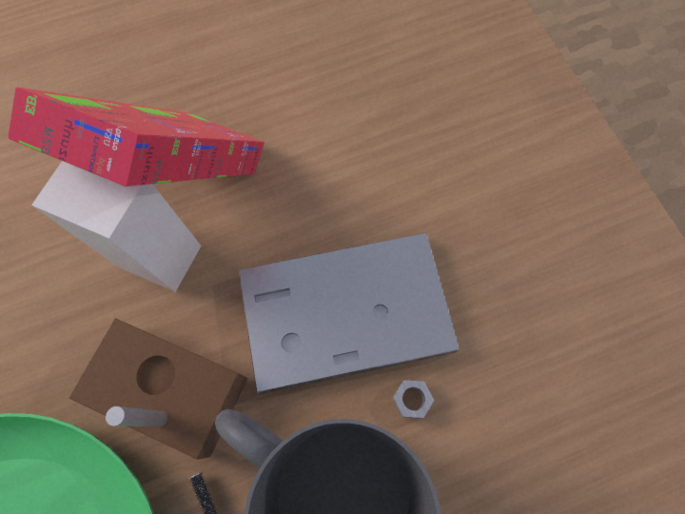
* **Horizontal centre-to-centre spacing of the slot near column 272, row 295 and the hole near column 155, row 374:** 2.9 in
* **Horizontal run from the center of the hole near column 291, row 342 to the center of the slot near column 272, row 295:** 1.2 in
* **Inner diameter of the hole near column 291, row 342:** 0.4 in
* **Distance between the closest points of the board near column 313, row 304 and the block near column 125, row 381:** 0.2 in
